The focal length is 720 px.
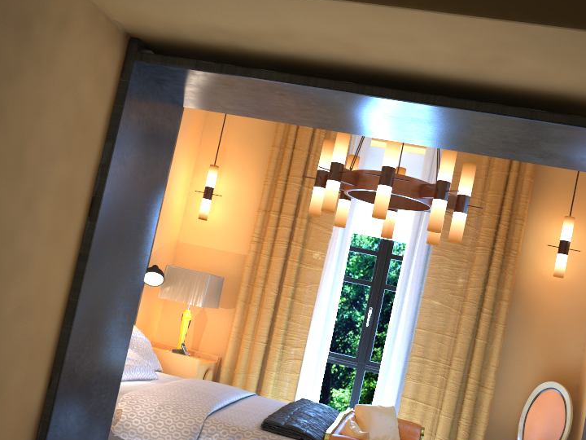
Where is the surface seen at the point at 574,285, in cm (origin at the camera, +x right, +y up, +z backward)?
(249, -58, -641)

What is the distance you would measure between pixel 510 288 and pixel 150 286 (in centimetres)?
324

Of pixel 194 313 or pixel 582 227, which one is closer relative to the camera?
pixel 582 227

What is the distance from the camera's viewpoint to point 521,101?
2586 millimetres

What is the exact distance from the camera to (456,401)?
6.23m

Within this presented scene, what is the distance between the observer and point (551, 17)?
6.45 feet

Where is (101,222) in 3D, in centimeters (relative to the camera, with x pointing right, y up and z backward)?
(-73, -1, -274)

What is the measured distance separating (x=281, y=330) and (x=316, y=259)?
73 cm

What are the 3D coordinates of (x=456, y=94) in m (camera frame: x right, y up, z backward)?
(0.59, 0.45, -2.66)

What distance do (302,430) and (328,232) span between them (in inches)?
105

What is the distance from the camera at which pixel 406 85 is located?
8.77 ft

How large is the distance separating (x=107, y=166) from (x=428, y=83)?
122 cm

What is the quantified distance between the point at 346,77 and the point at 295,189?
4049 mm

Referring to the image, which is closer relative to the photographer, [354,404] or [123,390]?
[123,390]

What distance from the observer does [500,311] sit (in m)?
6.31

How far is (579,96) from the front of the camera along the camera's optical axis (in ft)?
7.95

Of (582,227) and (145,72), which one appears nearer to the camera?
(145,72)

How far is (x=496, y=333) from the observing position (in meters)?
6.29

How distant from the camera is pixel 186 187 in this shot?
7119 mm

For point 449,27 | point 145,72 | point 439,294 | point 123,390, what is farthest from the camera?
point 439,294

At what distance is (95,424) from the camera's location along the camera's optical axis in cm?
301

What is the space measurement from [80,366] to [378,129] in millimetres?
1528

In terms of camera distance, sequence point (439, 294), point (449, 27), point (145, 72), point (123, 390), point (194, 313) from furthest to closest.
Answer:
point (194, 313) > point (439, 294) > point (123, 390) > point (145, 72) > point (449, 27)
